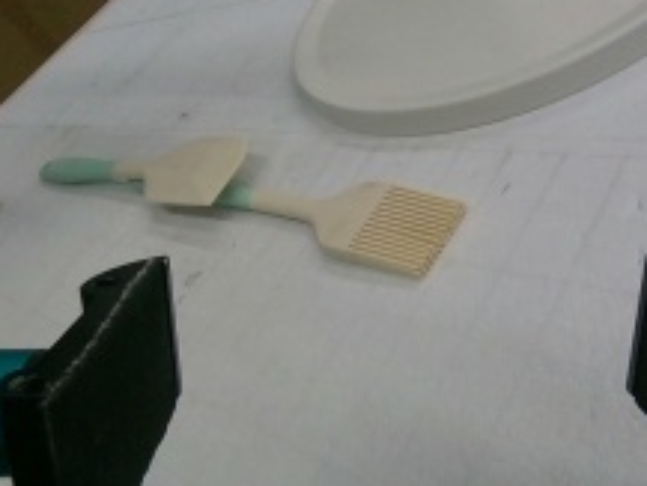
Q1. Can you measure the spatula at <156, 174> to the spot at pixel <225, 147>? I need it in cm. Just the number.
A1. 4.2

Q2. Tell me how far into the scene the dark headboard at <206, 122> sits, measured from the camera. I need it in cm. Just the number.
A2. not visible

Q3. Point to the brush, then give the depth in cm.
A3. <377, 228>, 21.2 centimeters

